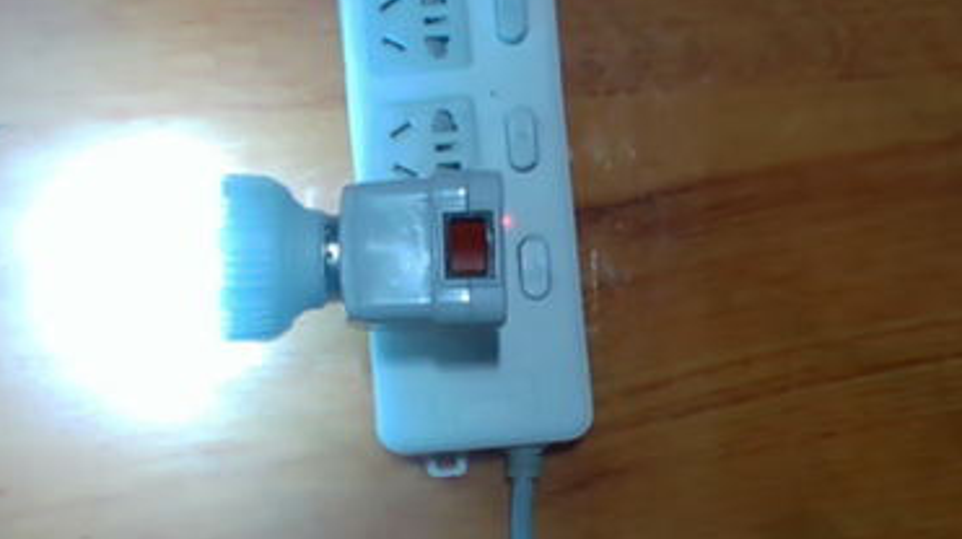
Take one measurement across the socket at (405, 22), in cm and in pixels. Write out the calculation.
True span ≈ 3.3 cm
Edges: (366, 26), (467, 18)
Span in the image = √((467 - 366)² + (26 - 18)²) = 101 px
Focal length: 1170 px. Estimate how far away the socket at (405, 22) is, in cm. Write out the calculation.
Depth = focal length · true span / span in the image = 1170 · 3.3 / 101 = 38.2 cm
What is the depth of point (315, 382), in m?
0.41
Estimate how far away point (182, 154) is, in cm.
41.3
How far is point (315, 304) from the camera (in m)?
0.34
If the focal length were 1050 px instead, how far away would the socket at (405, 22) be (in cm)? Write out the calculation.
Depth = focal length · true span / span in the image = 1050 · 3.3 / 101 = 34.3 cm
